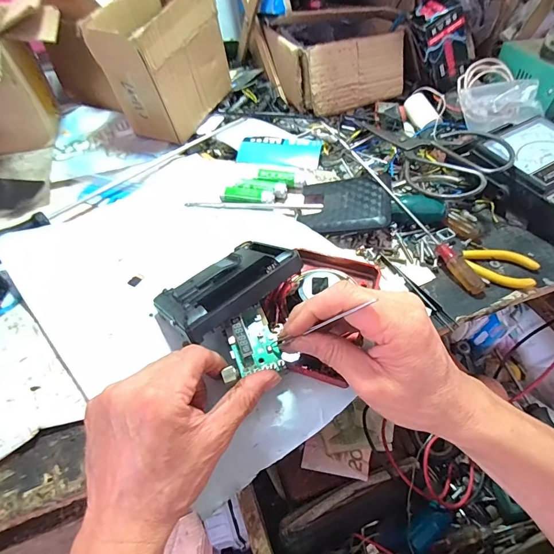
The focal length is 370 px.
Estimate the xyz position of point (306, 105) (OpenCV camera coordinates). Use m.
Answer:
(0.042, -0.244, 0.525)

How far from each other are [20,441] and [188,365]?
0.15 meters

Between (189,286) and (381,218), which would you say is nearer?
(189,286)

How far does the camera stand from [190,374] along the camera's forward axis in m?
0.24

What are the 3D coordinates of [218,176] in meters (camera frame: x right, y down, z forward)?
(-0.073, -0.126, 0.460)

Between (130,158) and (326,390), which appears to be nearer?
(326,390)

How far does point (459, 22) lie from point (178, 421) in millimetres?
547

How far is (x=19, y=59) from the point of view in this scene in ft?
1.54

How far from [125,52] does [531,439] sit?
0.52 metres

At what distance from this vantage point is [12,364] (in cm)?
32.0

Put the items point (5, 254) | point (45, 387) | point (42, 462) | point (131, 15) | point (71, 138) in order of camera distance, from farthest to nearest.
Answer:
point (71, 138) > point (131, 15) > point (5, 254) > point (45, 387) > point (42, 462)

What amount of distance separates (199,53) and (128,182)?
19.3 cm

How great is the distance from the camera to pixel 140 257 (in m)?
0.39

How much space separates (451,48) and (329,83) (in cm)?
16.1

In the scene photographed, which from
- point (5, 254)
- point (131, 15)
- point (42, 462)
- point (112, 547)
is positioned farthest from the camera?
point (131, 15)

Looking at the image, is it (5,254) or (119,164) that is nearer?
(5,254)

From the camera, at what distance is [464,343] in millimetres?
488

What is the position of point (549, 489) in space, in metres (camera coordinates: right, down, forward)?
(0.178, 0.138, 0.240)

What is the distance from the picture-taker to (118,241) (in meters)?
0.41

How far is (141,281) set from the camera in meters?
0.37

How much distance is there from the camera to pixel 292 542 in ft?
1.06

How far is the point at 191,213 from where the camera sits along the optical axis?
431 millimetres

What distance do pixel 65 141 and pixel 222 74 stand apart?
9.79 inches
